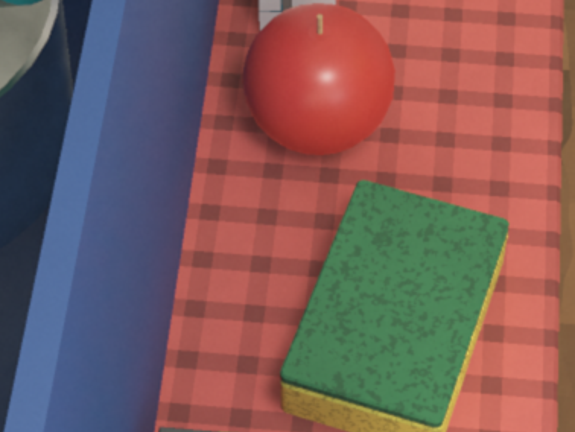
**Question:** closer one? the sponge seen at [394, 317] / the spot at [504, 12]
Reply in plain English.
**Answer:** The sponge seen at [394, 317], I think.

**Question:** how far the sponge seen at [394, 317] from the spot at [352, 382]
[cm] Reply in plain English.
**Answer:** Around 3.6cm, point to point.

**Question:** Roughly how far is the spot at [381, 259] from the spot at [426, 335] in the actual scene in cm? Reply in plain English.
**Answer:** It comes to 4.2cm.

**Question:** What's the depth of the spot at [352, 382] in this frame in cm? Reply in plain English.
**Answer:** 70.9cm.

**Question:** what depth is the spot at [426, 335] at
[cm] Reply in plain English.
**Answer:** Around 72.2cm.

